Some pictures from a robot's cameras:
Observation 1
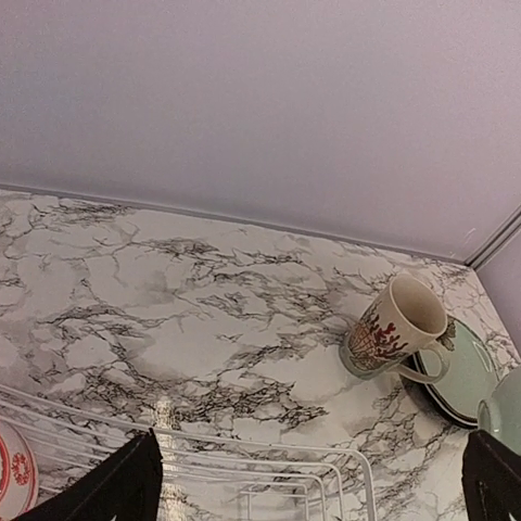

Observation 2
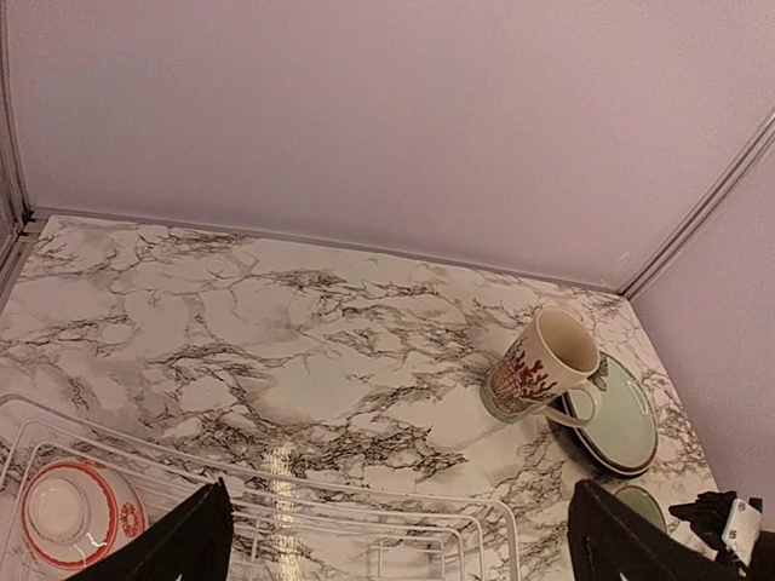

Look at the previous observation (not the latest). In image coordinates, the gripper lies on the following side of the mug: left.
